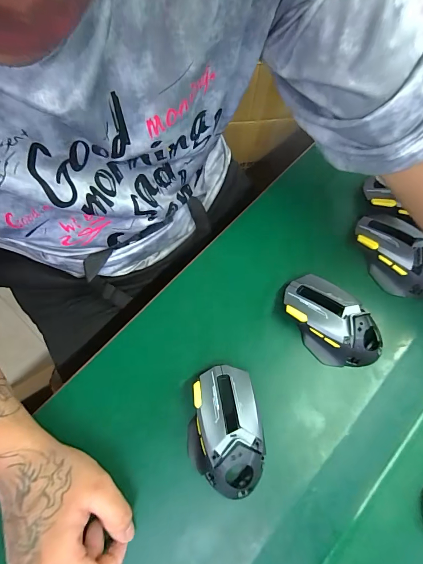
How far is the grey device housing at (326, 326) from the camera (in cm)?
35.2
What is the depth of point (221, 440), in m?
0.296
